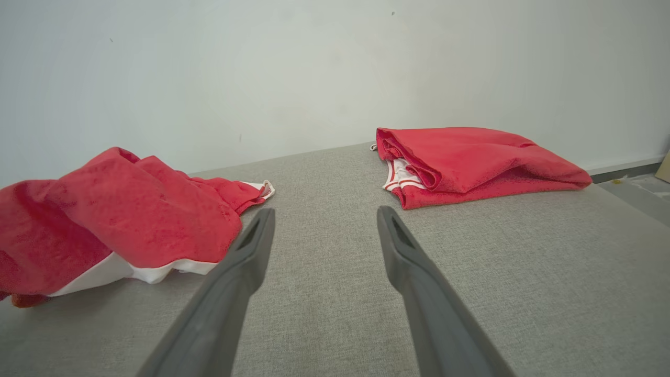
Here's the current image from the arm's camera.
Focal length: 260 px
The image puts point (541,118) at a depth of 64.4 cm.
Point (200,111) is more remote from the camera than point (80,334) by 37.7 cm.
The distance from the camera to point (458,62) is 56.5 cm.
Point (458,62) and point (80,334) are 74.3 cm apart.
